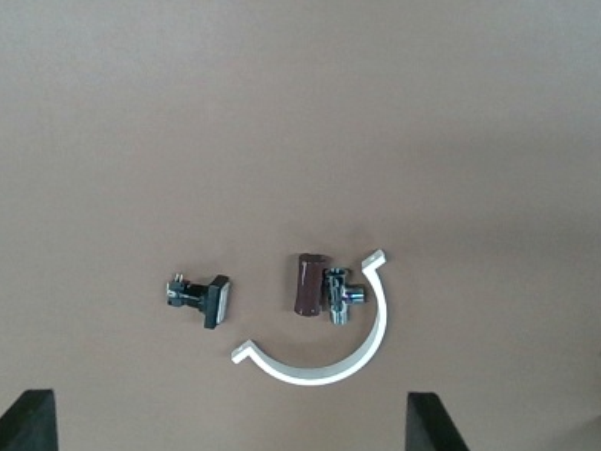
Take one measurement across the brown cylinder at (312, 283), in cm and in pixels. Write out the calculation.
True size ≈ 6.5 cm
Edge pixels: (309, 315), (315, 254)
Size in the image = √((315 − 309)² + (315 − 254)²) = 61 px
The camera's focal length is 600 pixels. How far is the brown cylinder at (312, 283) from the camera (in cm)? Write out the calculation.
Depth = focal length × true size ÷ size in the image = 600 × 6.5 ÷ 61 = 63.9 cm
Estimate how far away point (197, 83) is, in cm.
60.2
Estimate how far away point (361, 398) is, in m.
0.668
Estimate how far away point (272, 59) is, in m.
0.593
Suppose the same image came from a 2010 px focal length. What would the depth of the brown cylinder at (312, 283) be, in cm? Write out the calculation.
Depth = focal length × true size ÷ size in the image = 2010 × 6.5 ÷ 61 = 214.2 cm
